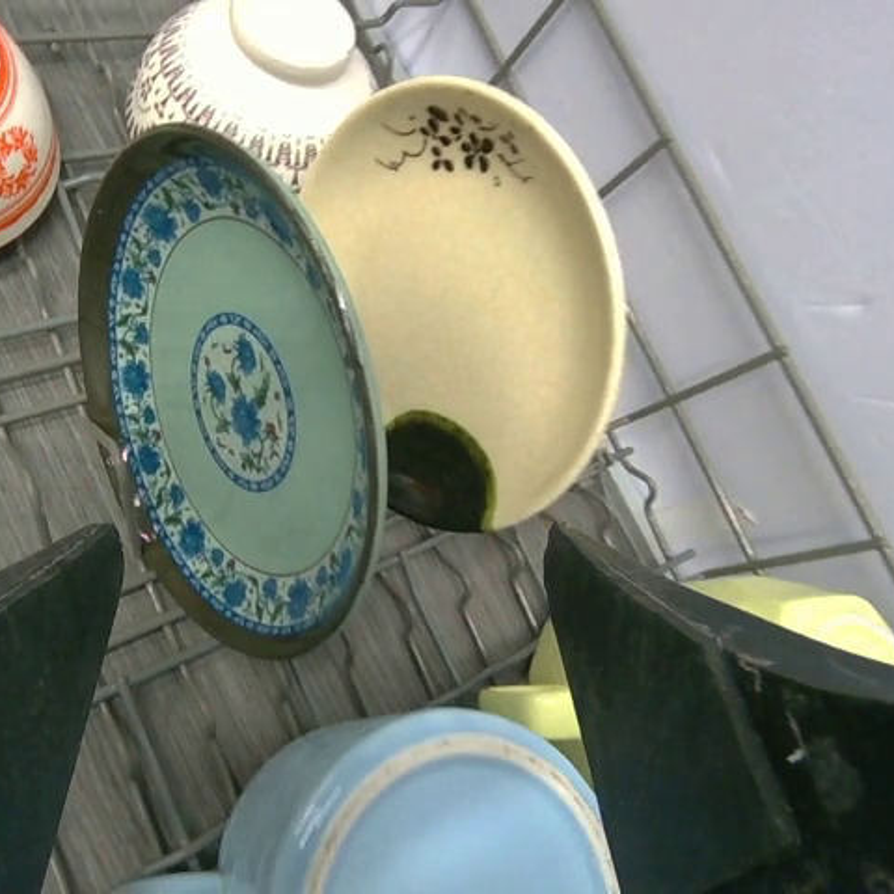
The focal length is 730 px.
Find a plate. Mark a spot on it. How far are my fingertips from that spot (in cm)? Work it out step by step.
Where the fingertips would meet: at (329, 543), depth: about 14.9 cm
Plate: at (224, 358), depth: about 21.0 cm
Ahead = object depth - fingertip depth = 21.0 - 14.9 = 6.1 cm
Right of the fingertips: about -3.1 cm
Down from the fingertips: about -4.6 cm
Straight-line distance = sqrt(ahead^2 + right^2 + down^2) = sqrt(6.1^2 + (-3.1)^2 + (-4.6)^2) = 8.2 cm
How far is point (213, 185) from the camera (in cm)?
18.6
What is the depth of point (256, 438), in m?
0.21
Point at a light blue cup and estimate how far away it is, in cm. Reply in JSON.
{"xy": [438, 799], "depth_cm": 18.3}
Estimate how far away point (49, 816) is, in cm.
11.5
